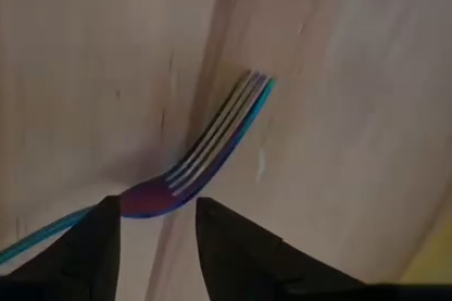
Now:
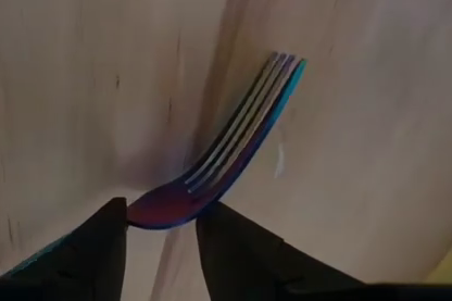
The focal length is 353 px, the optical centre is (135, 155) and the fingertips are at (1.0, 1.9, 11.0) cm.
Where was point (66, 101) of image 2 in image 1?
[72, 108]
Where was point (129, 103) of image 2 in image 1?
[127, 110]
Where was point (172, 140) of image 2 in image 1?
[165, 142]
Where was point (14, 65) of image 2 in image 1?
[29, 77]
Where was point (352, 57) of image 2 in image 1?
[315, 74]
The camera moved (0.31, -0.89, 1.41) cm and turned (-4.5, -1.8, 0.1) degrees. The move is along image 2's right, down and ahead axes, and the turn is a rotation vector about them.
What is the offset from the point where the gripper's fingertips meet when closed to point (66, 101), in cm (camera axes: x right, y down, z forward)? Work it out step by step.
In image 1: (72, 108)
Lens distortion: small
With the camera's turn undone = (72, 108) rotated by (4.5, 1.8, -0.1) degrees = (83, 80)
Parallax in y = 80 − 101 = -21 px
Pixels from centre = 80 − 155 = -75 px
Depth = (focal length × move down − pixels from centre × move ahead) ÷ parallax = (353 × (-0.89) − (-75) × 1.41) ÷ (-21) = (-314.17 − (-105.75)) ÷ (-21) = -208.42 ÷ (-21) = 9.9 cm
Right of the camera = (x − centre x) × depth ÷ focal length = (66 − 135) × 9.9 ÷ 353 = -1.9 cm
Down from the camera = (y − centre y) × depth ÷ focal length = (101 − 155) × 9.9 ÷ 353 = -1.5 cm
From the fingertips = (right, down, depth) − fingertips = (-1.9, -1.5, 9.9) − (1.0, 1.9, 11.0) = (-2.9, -3.4, -1.1) cm
Between the fingers? no
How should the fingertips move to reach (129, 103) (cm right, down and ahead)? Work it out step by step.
In image 1: (127, 110)
Lens distortion: small
With the camera's turn undone = (127, 110) rotated by (4.5, 1.8, -0.1) degrees = (138, 81)
Parallax in y = 81 − 103 = -22 px
Pixels from centre = 81 − 155 = -74 px
Depth = (focal length × move down − pixels from centre × move ahead) ÷ parallax = (353 × (-0.89) − (-74) × 1.41) ÷ (-22) = (-314.17 − (-104.34)) ÷ (-22) = -209.83 ÷ (-22) = 9.5 cm
Right of the camera = (x − centre x) × depth ÷ focal length = (129 − 135) × 9.5 ÷ 353 = -0.2 cm
Down from the camera = (y − centre y) × depth ÷ focal length = (103 − 155) × 9.5 ÷ 353 = -1.4 cm
From the fingertips = (right, down, depth) − fingertips = (-0.2, -1.4, 9.5) − (1.0, 1.9, 11.0) = (-1.2, -3.3, -1.5) cm
Between the fingers? no
